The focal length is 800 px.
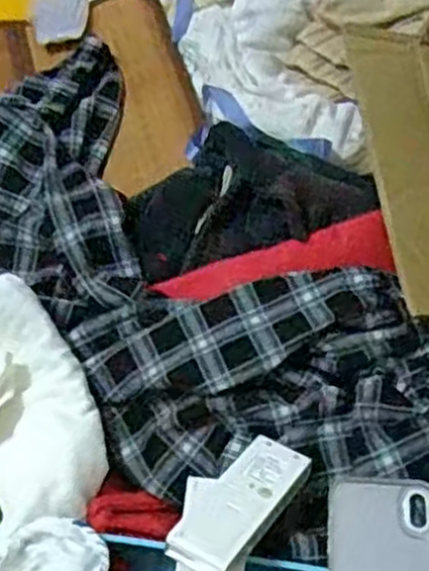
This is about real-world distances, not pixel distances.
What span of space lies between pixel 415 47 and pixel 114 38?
306 millimetres

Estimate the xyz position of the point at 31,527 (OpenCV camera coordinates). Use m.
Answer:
(-0.128, 0.169, 0.548)

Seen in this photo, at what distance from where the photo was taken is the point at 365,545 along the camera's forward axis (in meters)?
0.539

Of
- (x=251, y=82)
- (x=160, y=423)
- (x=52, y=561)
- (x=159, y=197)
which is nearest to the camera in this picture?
(x=52, y=561)

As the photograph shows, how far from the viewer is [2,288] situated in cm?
63.1

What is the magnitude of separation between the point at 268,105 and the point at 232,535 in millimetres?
390

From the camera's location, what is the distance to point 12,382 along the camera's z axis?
630mm

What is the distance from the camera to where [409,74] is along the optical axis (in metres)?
0.700

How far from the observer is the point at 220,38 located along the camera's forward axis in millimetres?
782

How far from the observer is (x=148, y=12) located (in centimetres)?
84.4

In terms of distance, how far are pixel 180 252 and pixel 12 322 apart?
0.145 meters

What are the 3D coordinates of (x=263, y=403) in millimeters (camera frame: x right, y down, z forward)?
(36, 88, 591)

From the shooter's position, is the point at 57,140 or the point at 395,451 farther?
the point at 57,140

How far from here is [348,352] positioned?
59.9 centimetres

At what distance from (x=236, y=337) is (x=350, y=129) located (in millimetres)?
236

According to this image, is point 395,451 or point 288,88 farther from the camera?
point 288,88

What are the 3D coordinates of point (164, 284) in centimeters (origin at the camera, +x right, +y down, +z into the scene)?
(-4.0, 0.0, 65.1)

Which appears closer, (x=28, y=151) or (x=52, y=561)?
(x=52, y=561)

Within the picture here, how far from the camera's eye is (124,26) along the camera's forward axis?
0.844 meters

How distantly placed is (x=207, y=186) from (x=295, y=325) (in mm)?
151

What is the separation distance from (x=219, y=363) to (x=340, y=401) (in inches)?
3.76

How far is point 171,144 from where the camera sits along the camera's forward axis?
2.490ft

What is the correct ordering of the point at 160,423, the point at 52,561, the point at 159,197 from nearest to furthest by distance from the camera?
the point at 52,561
the point at 160,423
the point at 159,197
